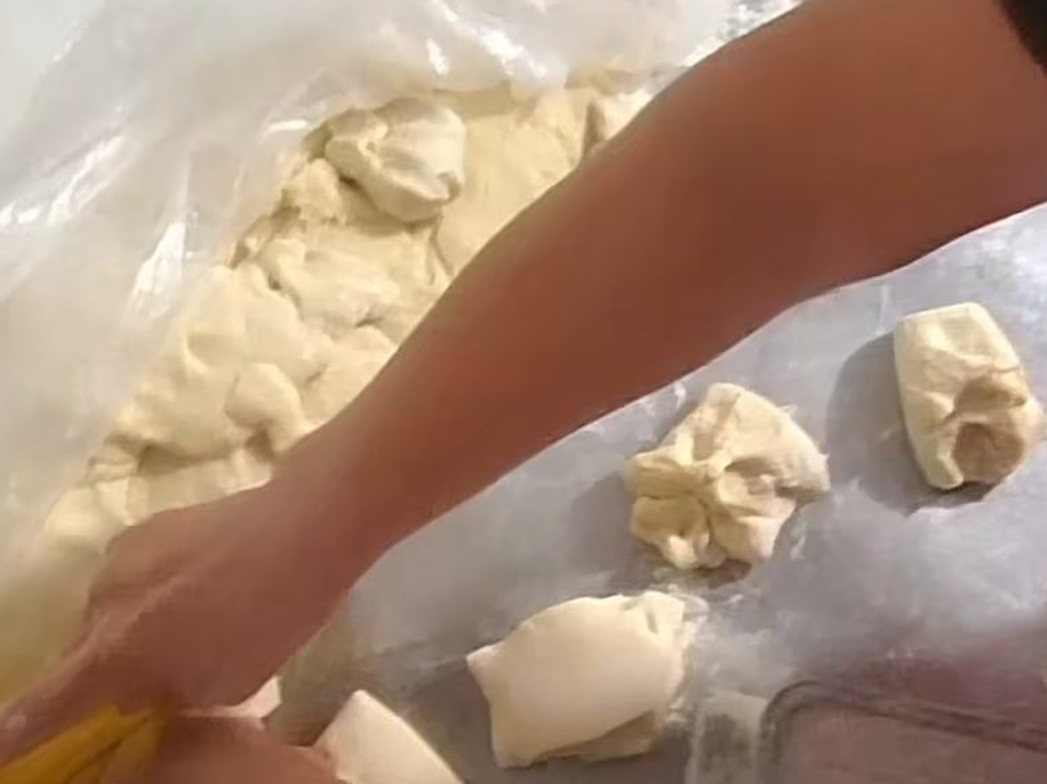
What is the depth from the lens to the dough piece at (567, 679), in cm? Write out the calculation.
Opposite edges: (467, 666), (688, 666)
Physical span across the line of sight: about 10.3 cm
Span in pixels = 688 - 467 = 221 px
Focal length: about 980 px
Distance from the camera = focal length * physical span / span in pixels = 980 * 10.3 / 221 = 45.7 cm
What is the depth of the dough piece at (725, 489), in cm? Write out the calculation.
Opposite edges: (651, 552), (796, 419)
Physical span across the line of sight: about 9.9 cm
Span in pixels = sqrt((796 - 651)^2 + (552 - 419)^2) = 197 px
Distance from the camera = focal length * physical span / span in pixels = 980 * 9.9 / 197 = 49.2 cm
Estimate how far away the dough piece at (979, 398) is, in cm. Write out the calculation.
Opposite edges: (968, 303), (968, 492)
Physical span across the line of sight: about 9.8 cm
Span in pixels = 492 - 303 = 189 px
Distance from the camera = focal length * physical span / span in pixels = 980 * 9.8 / 189 = 50.8 cm
